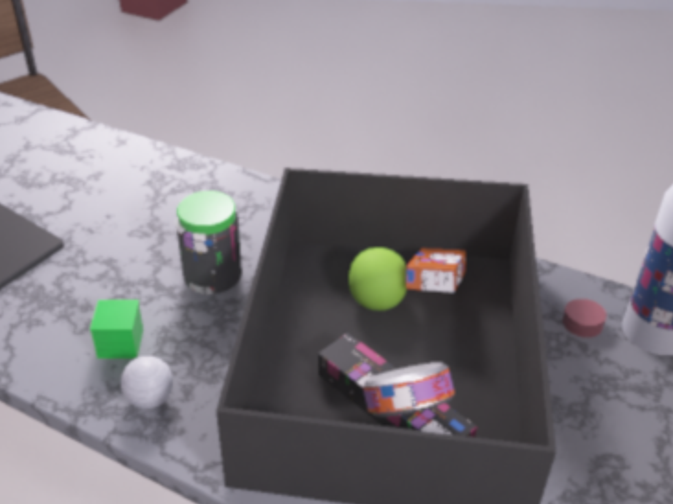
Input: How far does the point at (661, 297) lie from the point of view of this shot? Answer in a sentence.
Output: The distance between the lens and the point at (661, 297) is 94.9 cm.
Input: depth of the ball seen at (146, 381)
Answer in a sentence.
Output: From where the picture was taken, the ball seen at (146, 381) is about 87.6 cm away.
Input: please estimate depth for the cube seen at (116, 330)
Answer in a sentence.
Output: The estimated depth of the cube seen at (116, 330) from the camera is 93.7 cm.
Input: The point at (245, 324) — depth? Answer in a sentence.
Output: From where the picture was taken, the point at (245, 324) is about 84.8 cm away.
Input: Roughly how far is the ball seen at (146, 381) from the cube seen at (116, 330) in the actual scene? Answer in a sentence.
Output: The actual distance between the ball seen at (146, 381) and the cube seen at (116, 330) is close to 9.2 cm.
